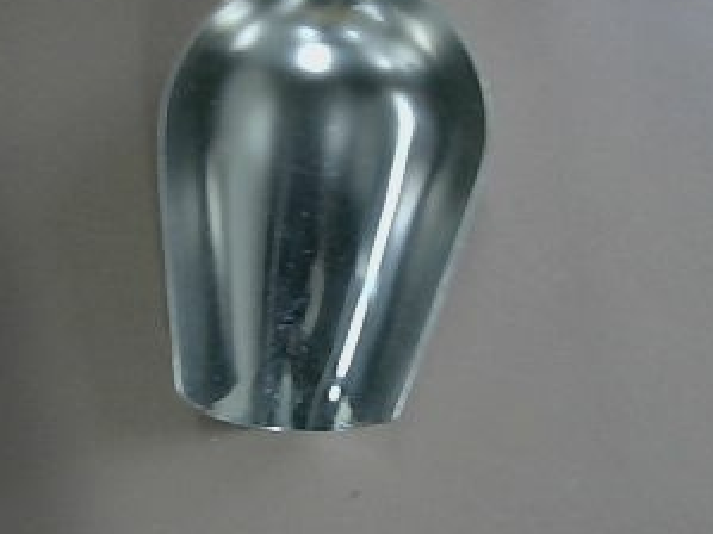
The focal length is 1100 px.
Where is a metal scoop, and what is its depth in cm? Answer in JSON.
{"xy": [320, 134], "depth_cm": 32.4}
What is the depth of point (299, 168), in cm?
32.7
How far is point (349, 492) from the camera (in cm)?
36.6
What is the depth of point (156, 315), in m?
0.36
